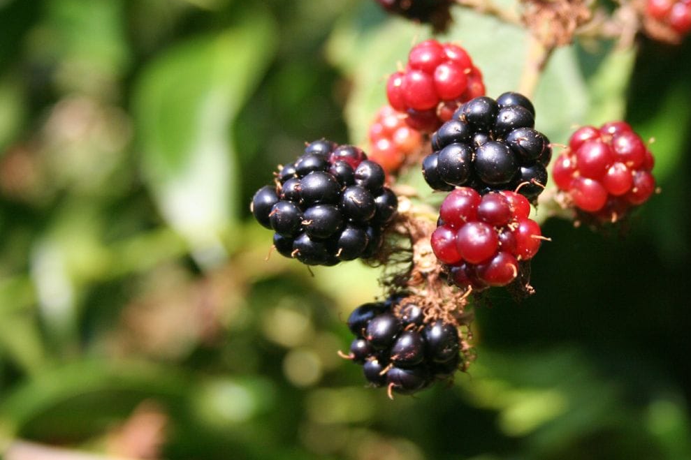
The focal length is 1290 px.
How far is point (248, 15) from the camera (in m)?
0.314
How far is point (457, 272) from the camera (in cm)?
16.6
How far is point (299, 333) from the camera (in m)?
0.326
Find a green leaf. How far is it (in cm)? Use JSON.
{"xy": [198, 124], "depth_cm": 27.9}
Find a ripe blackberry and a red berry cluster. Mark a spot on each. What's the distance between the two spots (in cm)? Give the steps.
Ripe blackberry: at (326, 206), depth ~ 17.0 cm
Red berry cluster: at (485, 237), depth ~ 16.0 cm
Offset across the image ~ 2.1 cm
Depth offset = 17.0 - 16.0 = 1.0 cm
Total distance = sqrt(offset across the image**2 + depth offset**2) = sqrt(2.1**2 + 1.0**2) = 2.3 cm
